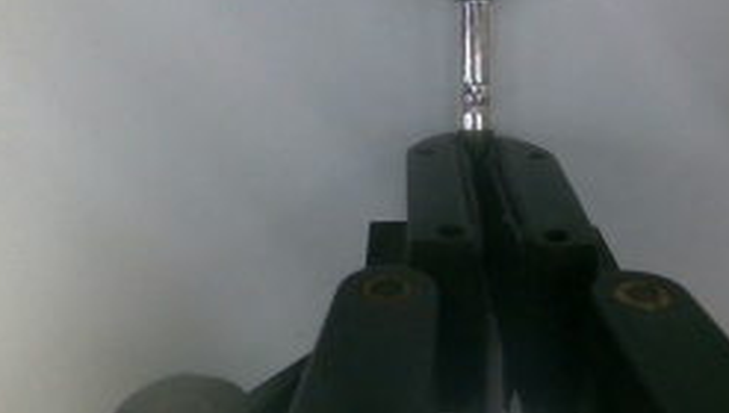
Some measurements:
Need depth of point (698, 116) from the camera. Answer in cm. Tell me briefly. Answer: That's 9.8 centimetres.
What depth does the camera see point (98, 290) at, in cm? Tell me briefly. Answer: Roughly 12.0 centimetres from the viewpoint.
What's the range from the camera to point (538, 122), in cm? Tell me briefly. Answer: Estimated at 10.1 centimetres.
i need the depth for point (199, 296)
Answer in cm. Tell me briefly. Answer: Depth: 11.8 centimetres.
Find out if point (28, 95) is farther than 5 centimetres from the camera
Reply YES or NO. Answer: YES
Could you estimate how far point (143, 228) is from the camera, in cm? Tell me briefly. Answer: It's 11.6 centimetres away.
